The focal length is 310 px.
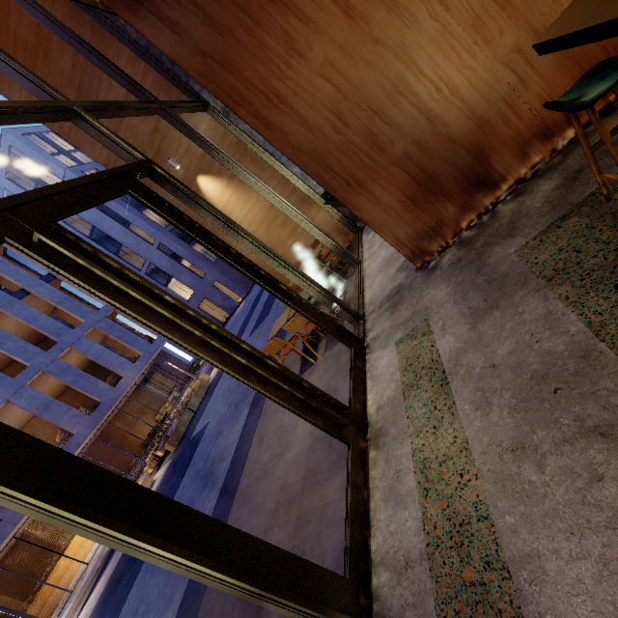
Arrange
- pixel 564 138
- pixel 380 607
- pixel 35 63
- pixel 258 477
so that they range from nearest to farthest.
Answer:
1. pixel 380 607
2. pixel 564 138
3. pixel 258 477
4. pixel 35 63

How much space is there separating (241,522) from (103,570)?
41.8 ft

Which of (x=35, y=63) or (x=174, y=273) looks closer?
(x=35, y=63)

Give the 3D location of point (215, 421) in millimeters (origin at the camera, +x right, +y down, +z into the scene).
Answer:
(-3320, 4008, 11008)

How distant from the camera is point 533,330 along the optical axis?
227 cm

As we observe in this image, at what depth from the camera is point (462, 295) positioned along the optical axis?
10.4 ft

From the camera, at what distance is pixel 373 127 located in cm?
337

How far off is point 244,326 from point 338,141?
17523 millimetres

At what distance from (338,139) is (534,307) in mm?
2604

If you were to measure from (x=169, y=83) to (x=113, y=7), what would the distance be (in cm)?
435

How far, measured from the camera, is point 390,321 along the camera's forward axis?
407 centimetres

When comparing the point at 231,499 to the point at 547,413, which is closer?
the point at 547,413

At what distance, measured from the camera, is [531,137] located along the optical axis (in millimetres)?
3234

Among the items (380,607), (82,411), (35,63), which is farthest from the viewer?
(82,411)

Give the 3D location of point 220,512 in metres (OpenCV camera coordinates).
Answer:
(-1.72, 3.97, 6.03)

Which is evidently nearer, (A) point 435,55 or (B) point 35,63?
(A) point 435,55

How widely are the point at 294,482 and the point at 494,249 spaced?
3441 mm

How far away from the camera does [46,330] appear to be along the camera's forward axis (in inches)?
708

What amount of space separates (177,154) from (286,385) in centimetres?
731

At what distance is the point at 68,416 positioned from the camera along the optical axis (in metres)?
16.0

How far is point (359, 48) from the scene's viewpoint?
3023 millimetres

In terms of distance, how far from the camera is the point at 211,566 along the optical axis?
5.47 ft

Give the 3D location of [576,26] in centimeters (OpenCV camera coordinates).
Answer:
(154, -163, 178)
